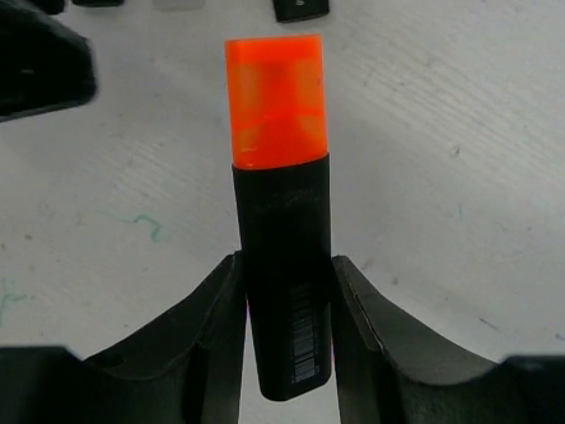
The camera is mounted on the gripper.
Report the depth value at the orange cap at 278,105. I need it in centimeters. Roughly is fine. I'd estimate 12 centimeters.
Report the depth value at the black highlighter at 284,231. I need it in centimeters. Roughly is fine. I'd estimate 13 centimeters.
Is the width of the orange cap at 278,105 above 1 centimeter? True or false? true
